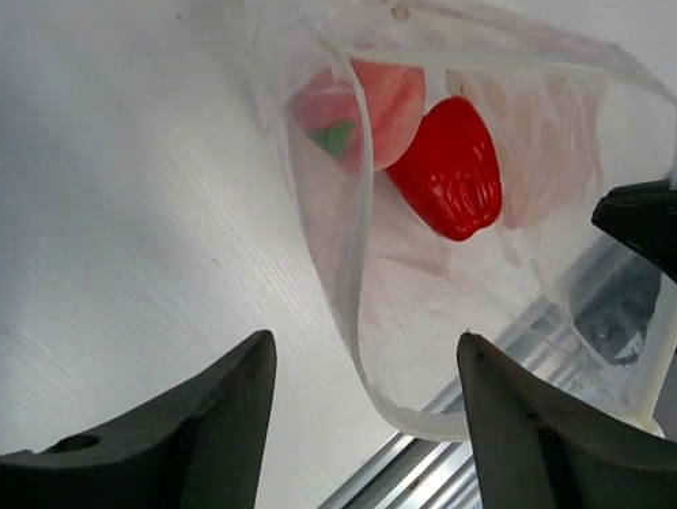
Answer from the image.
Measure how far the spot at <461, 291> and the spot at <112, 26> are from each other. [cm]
31.8
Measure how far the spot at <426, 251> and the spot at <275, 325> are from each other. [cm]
13.6
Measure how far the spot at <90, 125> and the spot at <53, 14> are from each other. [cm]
6.0
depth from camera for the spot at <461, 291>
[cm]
45.4
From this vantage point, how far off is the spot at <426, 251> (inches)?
16.9
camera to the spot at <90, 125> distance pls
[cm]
32.1
